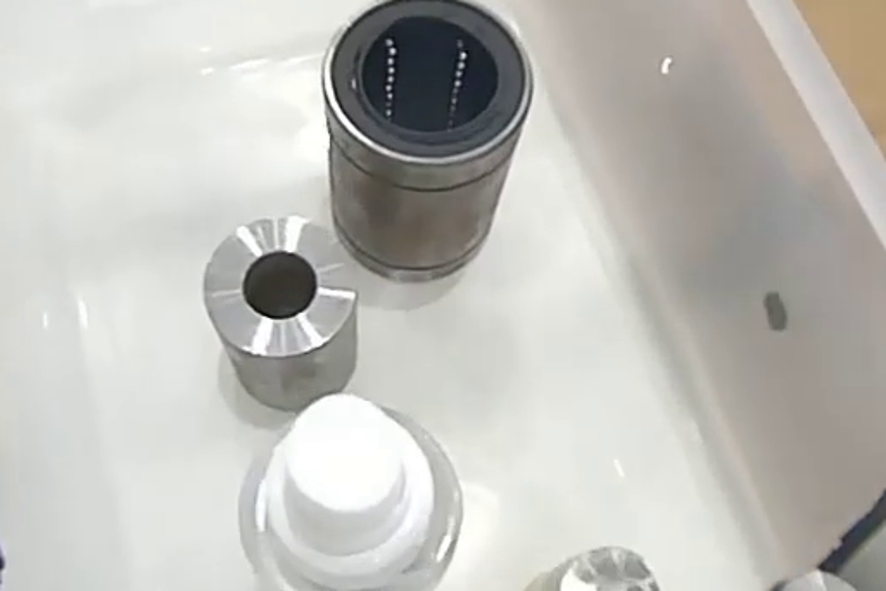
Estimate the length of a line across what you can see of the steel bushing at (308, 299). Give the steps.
Actual size ≈ 3.8 cm
Endpoints: (220, 340), (364, 275)
Apparent size = √((364 - 220)² + (340 - 275)²) = 158 px
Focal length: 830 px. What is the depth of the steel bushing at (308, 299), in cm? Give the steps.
Depth = focal length × actual size / apparent size = 830 × 3.8 / 158 = 20.0 cm
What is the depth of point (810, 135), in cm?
17.2
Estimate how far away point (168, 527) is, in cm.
23.4
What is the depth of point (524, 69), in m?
0.20
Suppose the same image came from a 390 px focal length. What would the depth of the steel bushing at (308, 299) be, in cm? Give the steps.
Depth = focal length × actual size / apparent size = 390 × 3.8 / 158 = 9.4 cm
